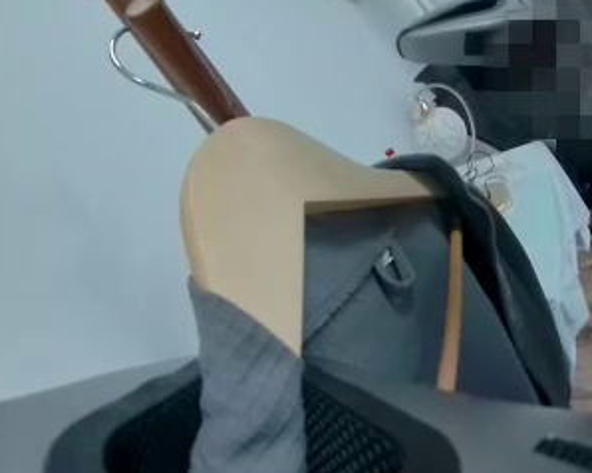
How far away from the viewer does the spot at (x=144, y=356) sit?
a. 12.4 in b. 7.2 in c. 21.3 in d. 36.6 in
c.
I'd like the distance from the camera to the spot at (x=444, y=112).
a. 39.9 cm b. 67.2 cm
b.
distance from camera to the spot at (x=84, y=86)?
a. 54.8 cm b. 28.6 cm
a.
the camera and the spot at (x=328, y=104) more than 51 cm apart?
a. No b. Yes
b.
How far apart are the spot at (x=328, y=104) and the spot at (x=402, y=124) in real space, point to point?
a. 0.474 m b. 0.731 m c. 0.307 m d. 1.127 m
a.
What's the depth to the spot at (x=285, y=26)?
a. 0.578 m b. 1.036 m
b.
